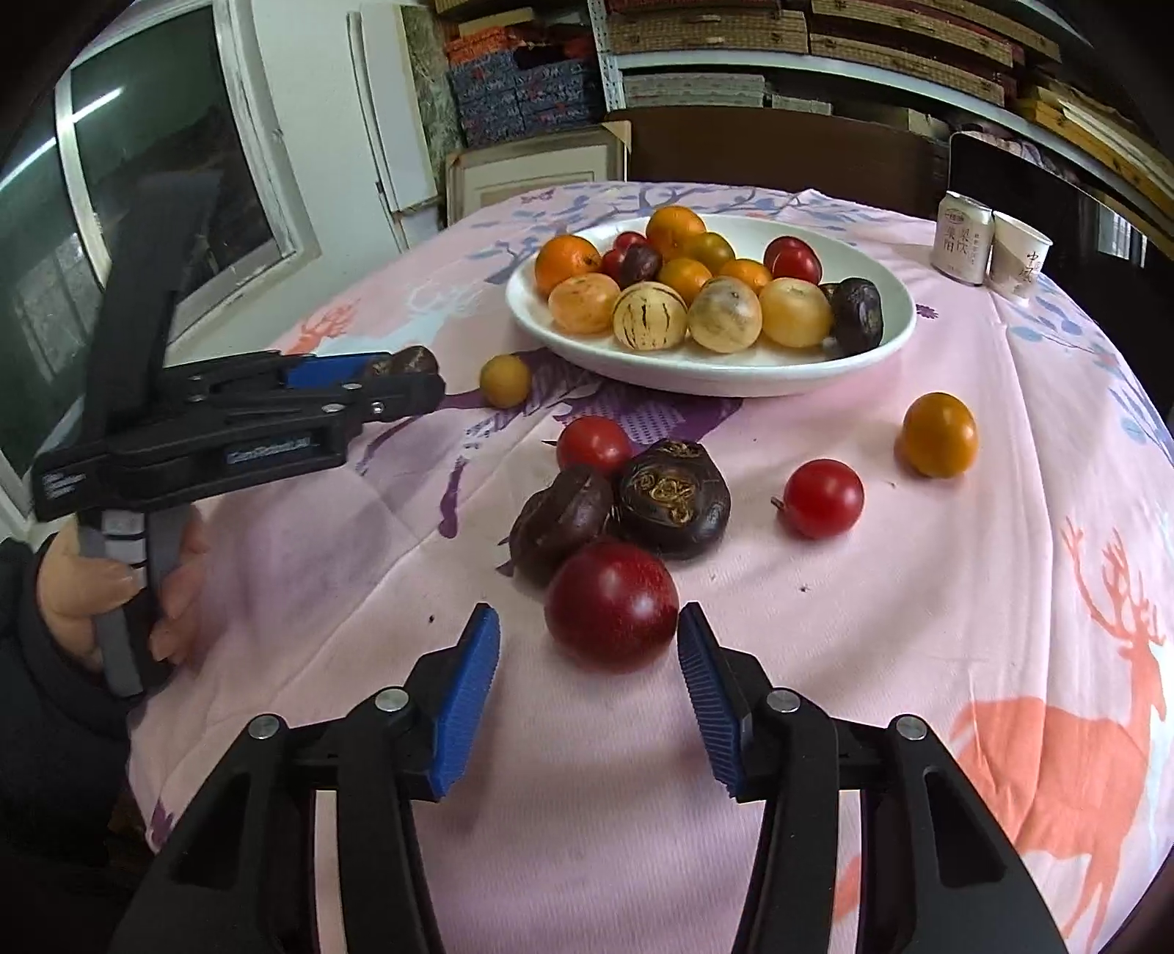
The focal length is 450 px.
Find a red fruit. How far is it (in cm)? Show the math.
Pixel: (613, 604)
Edges: (594, 664), (632, 545)
Size in the image = √((632 − 594)² + (664 − 545)²) = 125 px
Physical size ≈ 3.4 cm
Distance from the camera = focal length × physical size ÷ size in the image = 450 × 3.4 ÷ 125 = 12.2 cm
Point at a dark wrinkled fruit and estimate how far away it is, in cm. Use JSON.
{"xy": [674, 494], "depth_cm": 15.0}
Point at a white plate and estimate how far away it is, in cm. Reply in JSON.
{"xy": [764, 369], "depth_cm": 16.3}
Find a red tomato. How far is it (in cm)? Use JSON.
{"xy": [821, 501], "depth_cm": 14.0}
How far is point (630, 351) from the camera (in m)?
0.233
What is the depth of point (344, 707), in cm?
13.0
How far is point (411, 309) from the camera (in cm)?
33.8
